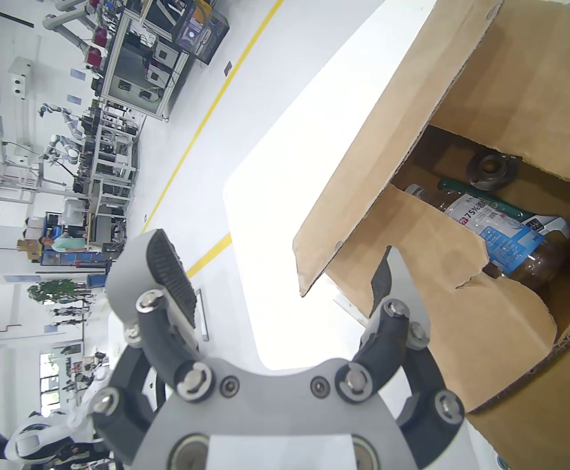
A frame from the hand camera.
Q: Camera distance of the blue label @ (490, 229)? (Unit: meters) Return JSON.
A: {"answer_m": 0.223}
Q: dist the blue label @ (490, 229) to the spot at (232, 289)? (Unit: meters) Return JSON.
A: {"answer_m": 1.675}
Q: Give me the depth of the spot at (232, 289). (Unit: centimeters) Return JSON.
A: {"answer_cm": 172.5}
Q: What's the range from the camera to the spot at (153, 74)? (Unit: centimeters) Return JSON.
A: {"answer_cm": 266.7}
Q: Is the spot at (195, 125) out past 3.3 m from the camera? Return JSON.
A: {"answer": false}
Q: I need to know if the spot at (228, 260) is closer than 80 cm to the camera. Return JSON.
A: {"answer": false}
